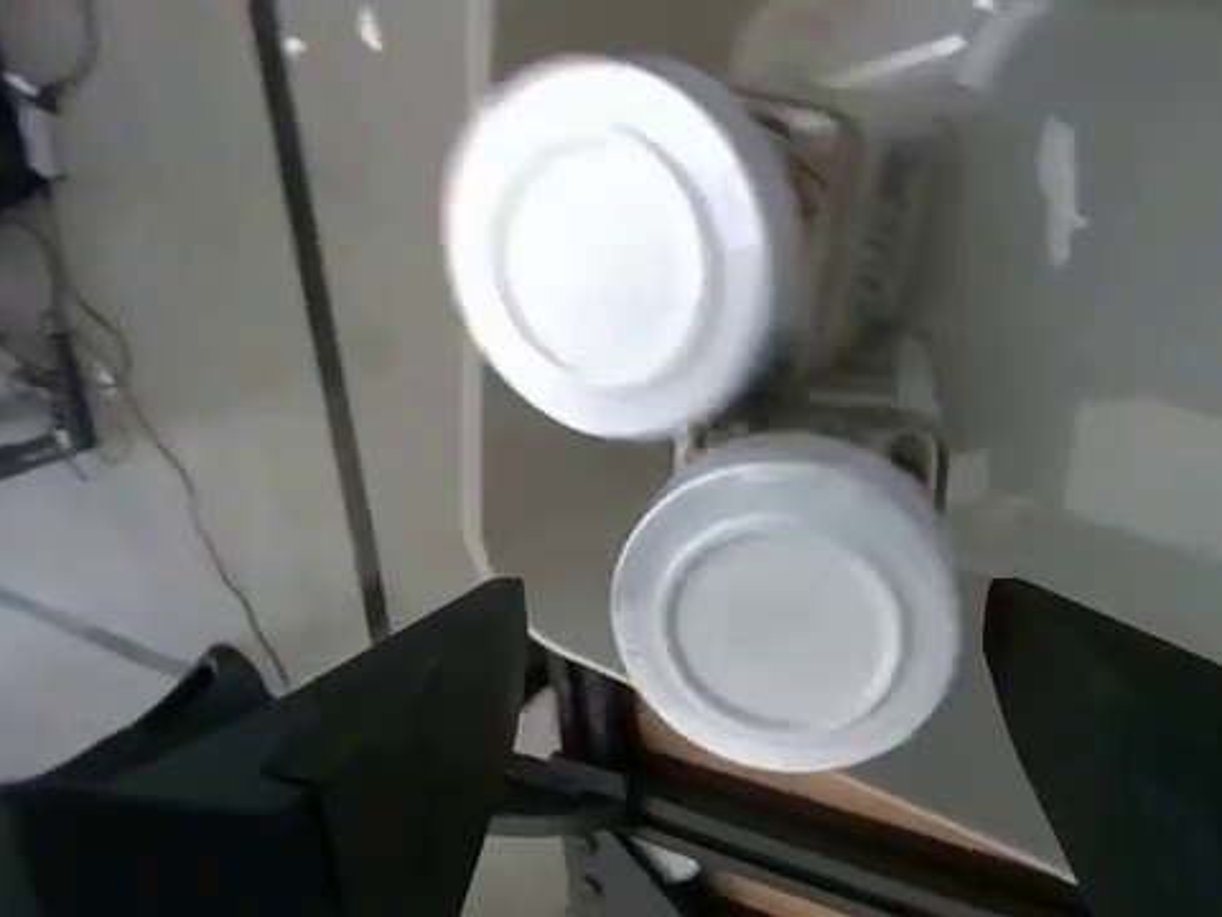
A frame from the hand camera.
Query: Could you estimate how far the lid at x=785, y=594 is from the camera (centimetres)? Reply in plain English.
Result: The range from the camera to the lid at x=785, y=594 is 9 centimetres.
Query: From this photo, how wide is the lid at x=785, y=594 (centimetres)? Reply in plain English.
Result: Side to side, the width of the lid at x=785, y=594 is about 4 centimetres.
